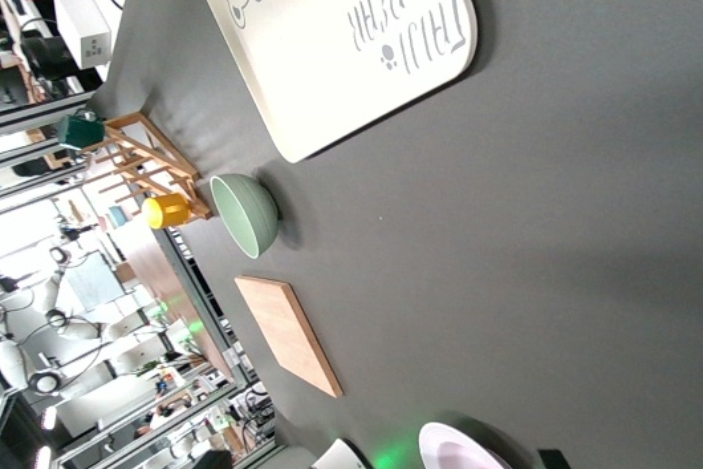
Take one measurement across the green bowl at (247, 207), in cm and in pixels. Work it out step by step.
Actual size ≈ 11.5 cm
Edge pixels: (228, 174), (268, 246)
Apparent size = sqrt((268 - 228)^2 + (246 - 174)^2) = 82 px
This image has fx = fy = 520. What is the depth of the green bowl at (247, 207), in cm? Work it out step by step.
Distance = focal length * actual size / apparent size = 520 * 11.5 / 82 = 72.9 cm
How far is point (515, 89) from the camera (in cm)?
31.9
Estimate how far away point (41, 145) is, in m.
1.840
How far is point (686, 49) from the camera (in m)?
0.233
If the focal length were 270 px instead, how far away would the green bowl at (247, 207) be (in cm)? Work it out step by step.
Distance = focal length * actual size / apparent size = 270 * 11.5 / 82 = 37.9 cm
